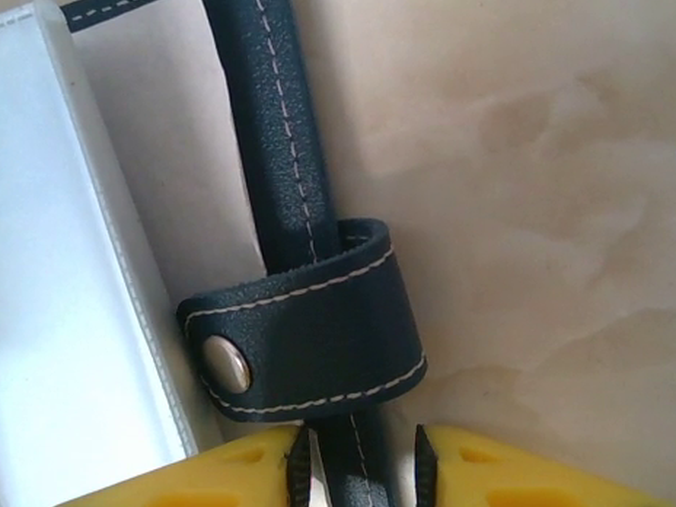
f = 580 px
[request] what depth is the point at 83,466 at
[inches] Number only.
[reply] 3.9
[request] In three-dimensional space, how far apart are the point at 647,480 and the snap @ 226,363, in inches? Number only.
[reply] 2.5
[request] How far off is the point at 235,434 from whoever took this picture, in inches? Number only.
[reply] 3.7
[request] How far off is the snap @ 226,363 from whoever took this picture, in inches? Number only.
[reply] 3.3
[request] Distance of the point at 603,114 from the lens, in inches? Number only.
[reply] 2.9
